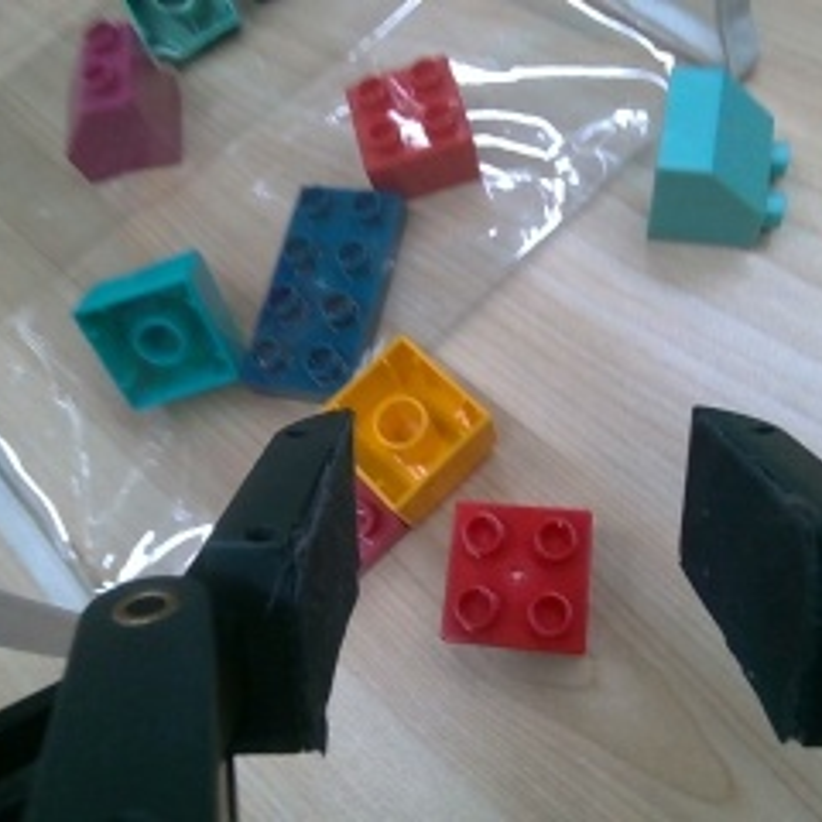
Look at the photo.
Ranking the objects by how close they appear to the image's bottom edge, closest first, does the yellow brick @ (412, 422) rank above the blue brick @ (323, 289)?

Yes

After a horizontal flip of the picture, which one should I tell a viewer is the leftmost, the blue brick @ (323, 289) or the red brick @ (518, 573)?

The red brick

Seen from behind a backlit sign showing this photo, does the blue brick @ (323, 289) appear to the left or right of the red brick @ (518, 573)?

Right

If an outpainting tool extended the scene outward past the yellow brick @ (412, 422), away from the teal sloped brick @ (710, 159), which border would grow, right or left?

Left

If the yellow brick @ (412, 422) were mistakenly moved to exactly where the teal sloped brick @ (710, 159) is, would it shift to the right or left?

Right

